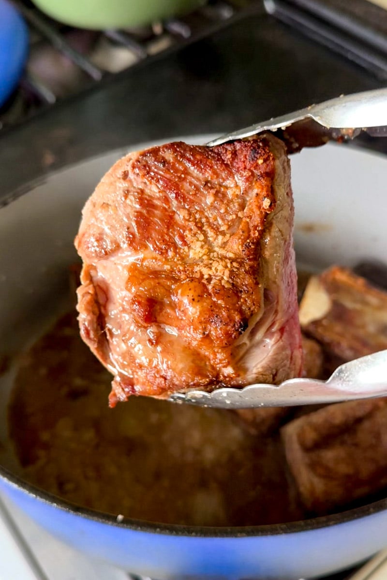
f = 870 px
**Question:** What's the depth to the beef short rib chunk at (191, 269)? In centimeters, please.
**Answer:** around 26 cm

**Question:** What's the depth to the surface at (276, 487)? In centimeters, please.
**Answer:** around 31 cm

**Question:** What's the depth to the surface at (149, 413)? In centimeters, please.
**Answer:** around 33 cm

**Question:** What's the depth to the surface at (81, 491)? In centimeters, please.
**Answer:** around 31 cm

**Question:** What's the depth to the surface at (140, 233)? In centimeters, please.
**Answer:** around 26 cm

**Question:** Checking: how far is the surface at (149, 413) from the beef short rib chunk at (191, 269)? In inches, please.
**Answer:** around 4 in

